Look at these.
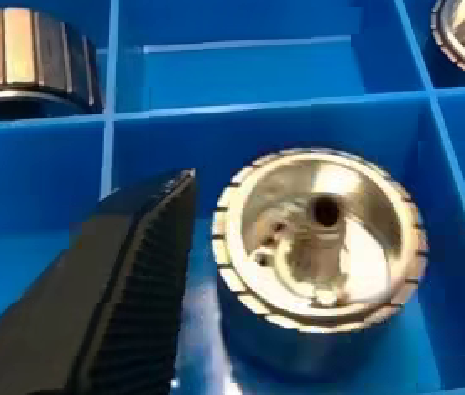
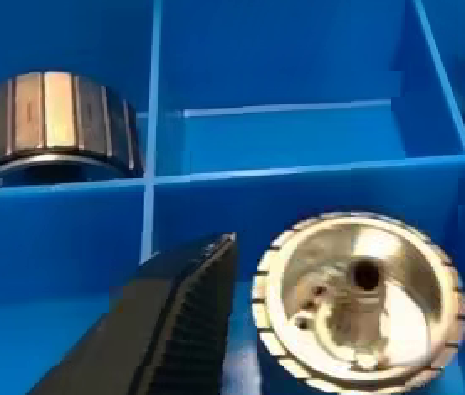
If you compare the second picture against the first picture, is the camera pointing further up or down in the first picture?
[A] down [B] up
A
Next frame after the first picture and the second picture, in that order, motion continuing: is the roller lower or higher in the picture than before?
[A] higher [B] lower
B
